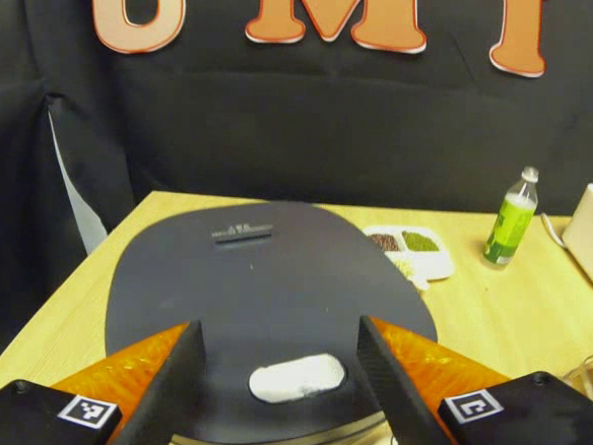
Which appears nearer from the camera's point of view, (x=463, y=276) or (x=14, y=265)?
(x=463, y=276)

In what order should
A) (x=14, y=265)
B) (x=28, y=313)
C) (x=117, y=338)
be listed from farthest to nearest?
(x=28, y=313)
(x=14, y=265)
(x=117, y=338)

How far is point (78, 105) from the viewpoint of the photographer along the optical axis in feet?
2.446

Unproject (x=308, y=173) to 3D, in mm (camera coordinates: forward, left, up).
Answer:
(751, -28, 130)

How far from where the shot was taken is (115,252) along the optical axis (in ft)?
1.855

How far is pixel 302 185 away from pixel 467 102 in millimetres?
446

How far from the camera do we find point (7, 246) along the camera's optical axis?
629 millimetres

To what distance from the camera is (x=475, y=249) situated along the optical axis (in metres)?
0.580

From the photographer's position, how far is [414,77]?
1.876 ft

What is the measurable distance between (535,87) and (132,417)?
0.852 m

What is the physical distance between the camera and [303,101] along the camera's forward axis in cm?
64.0

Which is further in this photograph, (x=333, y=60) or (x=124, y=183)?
(x=124, y=183)

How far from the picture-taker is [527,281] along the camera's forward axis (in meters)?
0.475

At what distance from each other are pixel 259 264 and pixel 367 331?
0.122 metres

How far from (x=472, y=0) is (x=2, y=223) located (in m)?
1.280

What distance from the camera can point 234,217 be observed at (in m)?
0.304

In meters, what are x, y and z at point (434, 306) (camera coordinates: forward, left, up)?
(0.452, -0.210, -0.149)

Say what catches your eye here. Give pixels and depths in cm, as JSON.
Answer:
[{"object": "dark grey rice cooker", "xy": [262, 287], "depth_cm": 22.6}, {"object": "white oval button", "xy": [298, 376], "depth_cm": 16.1}]
